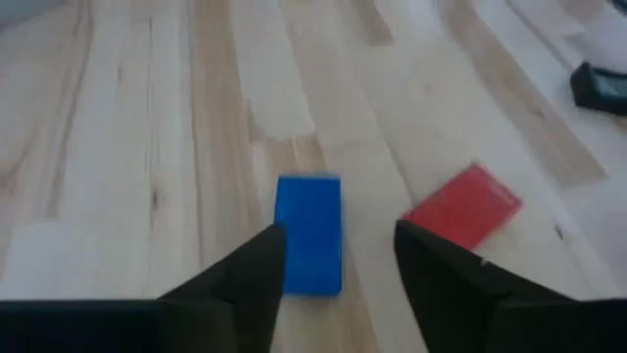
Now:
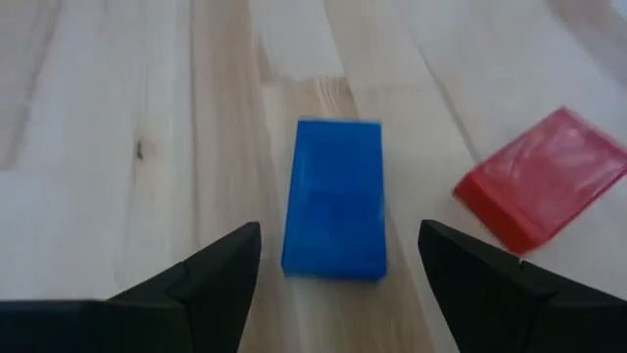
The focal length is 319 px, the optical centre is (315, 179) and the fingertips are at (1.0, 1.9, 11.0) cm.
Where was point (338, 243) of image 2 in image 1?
[308, 268]
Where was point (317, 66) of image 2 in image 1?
[294, 127]
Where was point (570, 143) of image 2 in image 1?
[479, 190]
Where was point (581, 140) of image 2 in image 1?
[487, 188]
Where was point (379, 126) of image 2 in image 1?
[339, 181]
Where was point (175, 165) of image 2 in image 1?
[184, 211]
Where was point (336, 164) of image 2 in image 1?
[307, 209]
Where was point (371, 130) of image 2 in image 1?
[333, 184]
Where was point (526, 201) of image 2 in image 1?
[445, 235]
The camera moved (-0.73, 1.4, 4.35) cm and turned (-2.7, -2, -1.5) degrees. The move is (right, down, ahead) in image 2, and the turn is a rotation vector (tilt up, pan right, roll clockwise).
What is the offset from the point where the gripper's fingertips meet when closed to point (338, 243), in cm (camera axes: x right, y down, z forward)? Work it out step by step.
In image 1: (308, 268)
Lens distortion: small
With the camera's turn undone = (308, 268) rotated by (2.7, 2, 1.5) degrees = (317, 252)
Parallax in x = 317 - 338 = -21 px
Pixels from centre = 317 - 315 = 2 px
Depth = (focal length × move right - pixels from centre × move ahead) / parallax = (319 × (-0.73) - 2 × 4.35) / (-21) = (-232.87 - 8.7) / (-21) = -241.57 / (-21) = 11.5 cm
Right of the camera = (x - centre x) × depth / focal length = (338 - 315) × 11.5 / 319 = 0.8 cm
Down from the camera = (y - centre y) × depth / focal length = (243 - 179) × 11.5 / 319 = 2.3 cm
From the fingertips = (right, down, depth) - fingertips = (0.8, 2.3, 11.5) - (1.0, 1.9, 11.0) = (-0.2, 0.4, 0.5) cm
Between the fingers? yes
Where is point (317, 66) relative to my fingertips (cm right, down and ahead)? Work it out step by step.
In image 1: (294, 127)
Lens distortion: small
With the camera's turn undone = (294, 127) rotated by (2.7, 2, 1.5) degrees = (307, 111)
Parallax in y = 111 - 66 = 45 px
Pixels from centre = 111 - 179 = -68 px
Depth = (focal length × move down - pixels from centre × move ahead) / parallax = (319 × 1.4 - (-68) × 4.35) / 45 = (446.6 - (-295.8)) / 45 = 742.4 / 45 = 16.5 cm
Right of the camera = (x - centre x) × depth / focal length = (317 - 315) × 16.5 / 319 = 0.1 cm
Down from the camera = (y - centre y) × depth / focal length = (66 - 179) × 16.5 / 319 = -5.8 cm
From the fingertips = (right, down, depth) - fingertips = (0.1, -5.8, 16.5) - (1.0, 1.9, 11.0) = (-0.9, -7.7, 5.5) cm
Between the fingers? no
